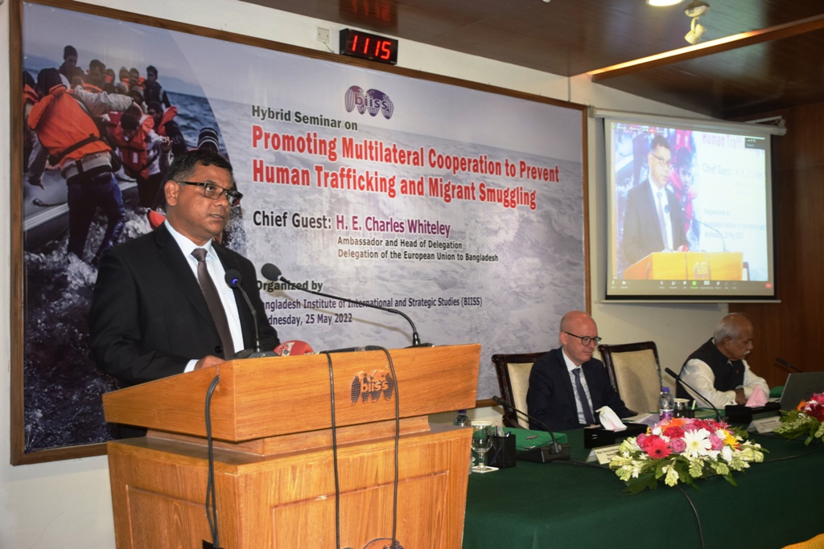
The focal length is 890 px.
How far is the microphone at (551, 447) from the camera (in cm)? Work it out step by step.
Edges: (497, 396), (545, 462)
Physical span parallel to the image plane ≈ 29.6 cm
Span in pixels = sqrt((545 - 497)^2 + (462 - 396)^2) = 82 px
Distance = focal length * physical span / span in pixels = 890 * 29.6 / 82 = 321.3 cm
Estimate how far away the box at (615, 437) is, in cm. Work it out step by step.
Edges: (583, 438), (646, 432)
Physical span parallel to the image plane ≈ 23.8 cm
Span in pixels = sqrt((646 - 583)^2 + (438 - 432)^2) = 63 px
Distance = focal length * physical span / span in pixels = 890 * 23.8 / 63 = 336.2 cm
